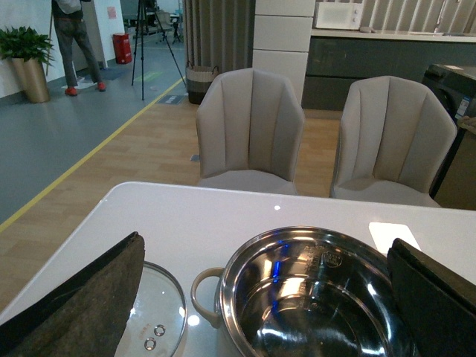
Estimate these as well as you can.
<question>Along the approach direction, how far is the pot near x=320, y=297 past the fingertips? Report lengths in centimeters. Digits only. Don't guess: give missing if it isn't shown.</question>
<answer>22.6</answer>
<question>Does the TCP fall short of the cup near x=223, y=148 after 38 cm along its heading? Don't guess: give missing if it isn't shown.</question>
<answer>missing</answer>
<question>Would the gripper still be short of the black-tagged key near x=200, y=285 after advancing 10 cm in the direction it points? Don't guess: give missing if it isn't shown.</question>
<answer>missing</answer>
